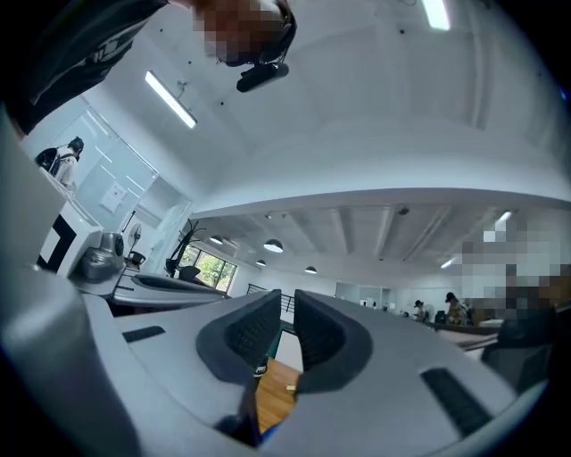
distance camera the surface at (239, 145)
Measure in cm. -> 256.1
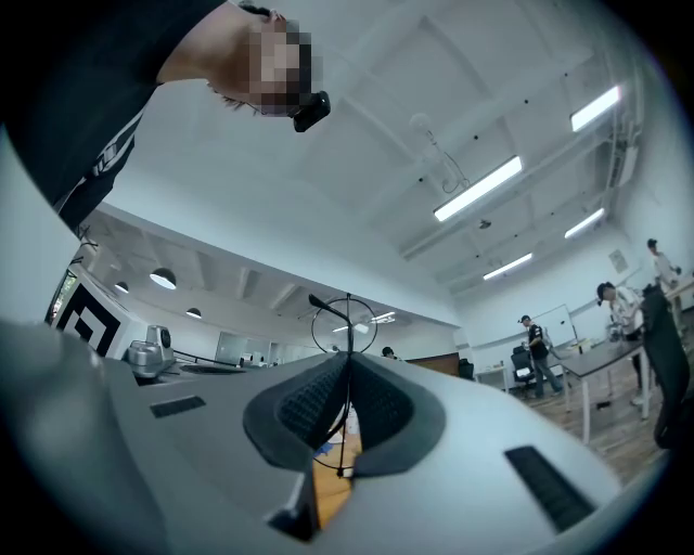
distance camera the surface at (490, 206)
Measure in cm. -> 215.4
